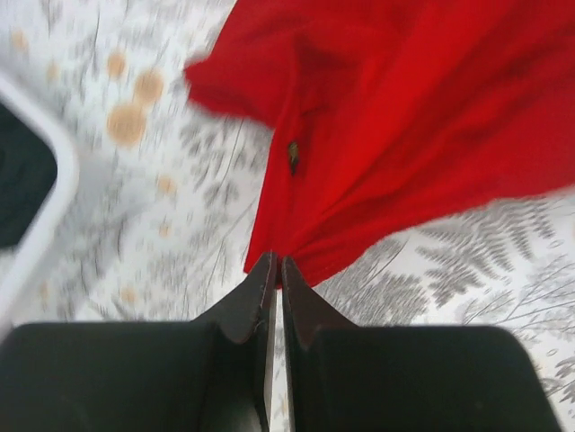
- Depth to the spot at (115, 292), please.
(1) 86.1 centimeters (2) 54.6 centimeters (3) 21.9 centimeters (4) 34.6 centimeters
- 4
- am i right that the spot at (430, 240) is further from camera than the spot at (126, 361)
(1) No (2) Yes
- 2
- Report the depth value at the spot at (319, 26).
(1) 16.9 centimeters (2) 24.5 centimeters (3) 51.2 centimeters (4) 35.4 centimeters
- 2
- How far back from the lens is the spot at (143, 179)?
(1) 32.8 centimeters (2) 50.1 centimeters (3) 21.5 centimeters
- 1
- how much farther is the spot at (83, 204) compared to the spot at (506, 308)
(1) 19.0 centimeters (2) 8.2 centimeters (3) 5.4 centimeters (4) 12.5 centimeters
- 3
